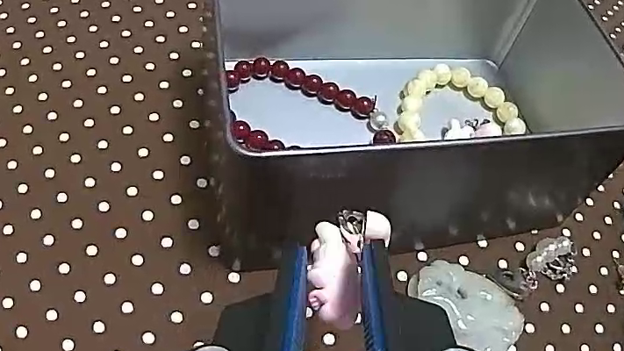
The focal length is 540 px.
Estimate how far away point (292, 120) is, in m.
0.219
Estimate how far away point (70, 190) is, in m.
0.180
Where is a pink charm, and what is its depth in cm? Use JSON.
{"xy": [333, 272], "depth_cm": 13.6}
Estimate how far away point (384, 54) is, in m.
0.249
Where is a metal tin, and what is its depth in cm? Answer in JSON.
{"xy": [362, 10], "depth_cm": 22.4}
